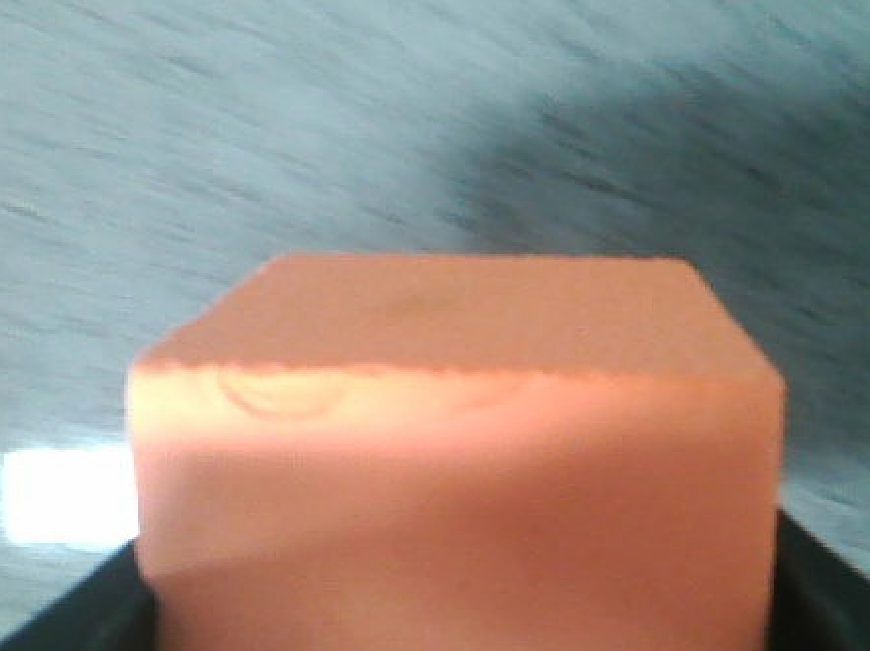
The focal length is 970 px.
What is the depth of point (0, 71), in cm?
19.9
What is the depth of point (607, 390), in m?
0.09
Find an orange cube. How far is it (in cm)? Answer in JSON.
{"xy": [457, 492], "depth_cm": 8.9}
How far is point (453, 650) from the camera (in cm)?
9.1
